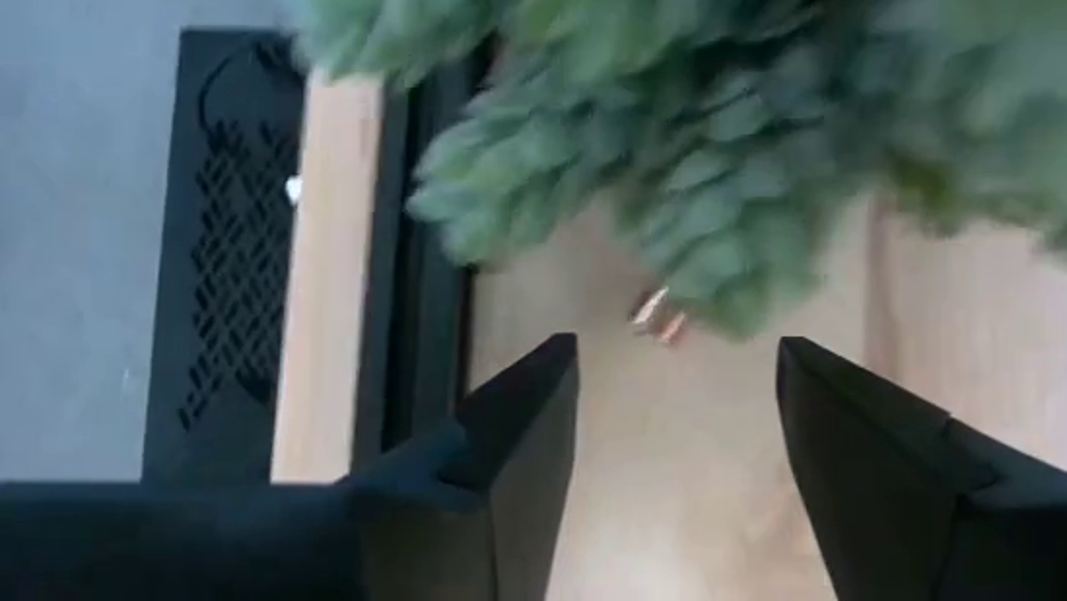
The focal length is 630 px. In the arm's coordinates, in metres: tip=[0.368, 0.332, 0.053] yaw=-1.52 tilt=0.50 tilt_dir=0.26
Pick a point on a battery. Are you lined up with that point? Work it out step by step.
Battery: pixel (657, 314)
Where the gripper would land: (690, 361)
Gap right in the picture ≈ -0.007 m
Gap up in the picture ≈ 0.011 m
Picture right, in the arm's axes = (cos(yaw), sin(yaw)) = (cos(-1.52), sin(-1.52)) = (0.051, -0.999)
Picture up, in the arm's axes = (-sin(yaw), cos(yaw)) = (0.999, 0.051)
Move = gap right · picture right + gap up · picture up = -0.007 · (0.051, -0.999) + 0.011 · (0.999, 0.051) = (0.011, 0.008) m
Goal = tip + move = (0.368, 0.332) + (0.011, 0.008) = (0.379, 0.340) m
Length of the move = √(0.011² + 0.008²) = 0.014 m
Lined up (within 0.02 m)? 0.014 < 0.02, so yes
